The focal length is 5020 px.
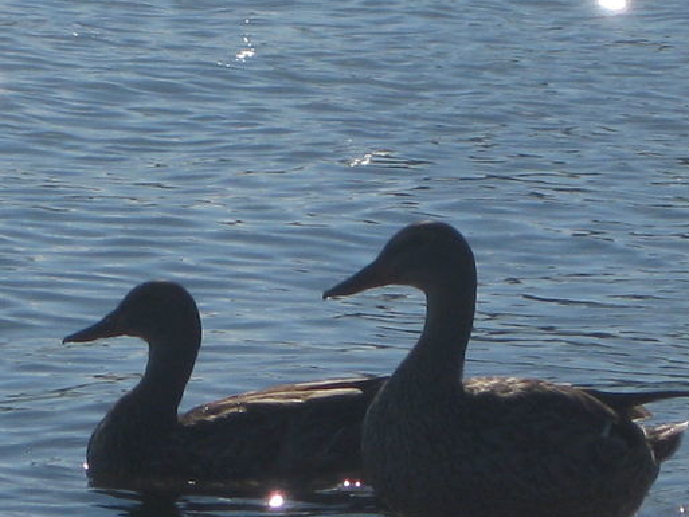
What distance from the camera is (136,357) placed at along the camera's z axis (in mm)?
24599

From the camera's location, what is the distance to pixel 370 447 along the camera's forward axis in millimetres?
18570

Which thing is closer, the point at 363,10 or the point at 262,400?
the point at 262,400

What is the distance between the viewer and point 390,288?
2708 centimetres

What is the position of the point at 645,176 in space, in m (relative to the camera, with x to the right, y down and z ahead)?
(1.83, -0.50, 30.62)

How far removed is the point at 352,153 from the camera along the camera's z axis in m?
31.3

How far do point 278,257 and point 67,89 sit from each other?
7.79 m

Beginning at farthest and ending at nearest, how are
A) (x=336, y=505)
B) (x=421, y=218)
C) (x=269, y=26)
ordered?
(x=269, y=26), (x=421, y=218), (x=336, y=505)

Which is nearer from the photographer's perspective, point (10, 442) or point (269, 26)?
point (10, 442)

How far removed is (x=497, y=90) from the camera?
34824 millimetres

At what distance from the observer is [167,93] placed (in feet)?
112

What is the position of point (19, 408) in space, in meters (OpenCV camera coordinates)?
(-1.44, 0.67, 22.24)

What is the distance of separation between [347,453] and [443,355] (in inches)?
84.7

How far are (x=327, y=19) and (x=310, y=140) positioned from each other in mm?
6774

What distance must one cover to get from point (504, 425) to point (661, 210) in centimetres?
1106

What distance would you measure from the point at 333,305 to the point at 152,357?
333cm

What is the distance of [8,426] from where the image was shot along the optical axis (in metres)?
21.7

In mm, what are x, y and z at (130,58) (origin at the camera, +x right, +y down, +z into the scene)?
(-1531, -1435, 36069)

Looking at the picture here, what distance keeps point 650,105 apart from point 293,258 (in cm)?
799

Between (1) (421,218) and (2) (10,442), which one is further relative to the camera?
(1) (421,218)

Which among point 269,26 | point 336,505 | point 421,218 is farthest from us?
point 269,26

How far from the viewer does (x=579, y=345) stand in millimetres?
23832

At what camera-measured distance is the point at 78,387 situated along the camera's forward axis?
76.6ft
